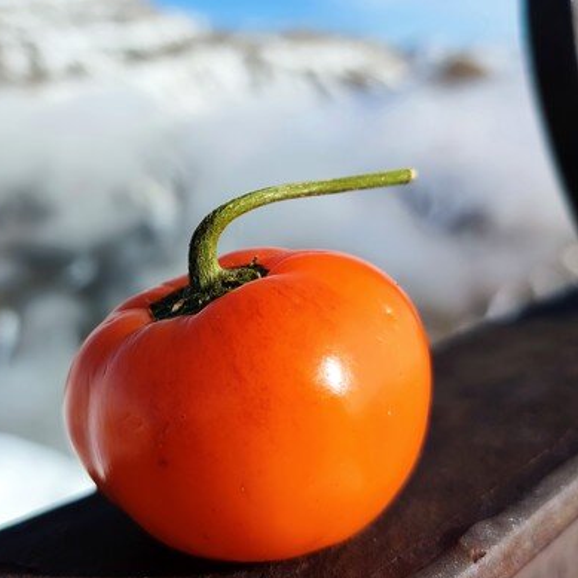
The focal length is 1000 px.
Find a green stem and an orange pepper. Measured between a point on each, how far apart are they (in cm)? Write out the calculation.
Green stem: at (238, 207), depth ≈ 11.3 cm
Orange pepper: at (256, 395), depth ≈ 10.2 cm
Offset in the image plane ≈ 1.9 cm
Depth offset = 11.3 − 10.2 = 1.1 cm
Straight-line distance = √(offset in the image plane² + depth offset²) = √(1.9² + 1.1²) = 2.2 cm
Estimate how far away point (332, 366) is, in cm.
10.3
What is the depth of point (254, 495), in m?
0.10
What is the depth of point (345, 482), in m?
0.11
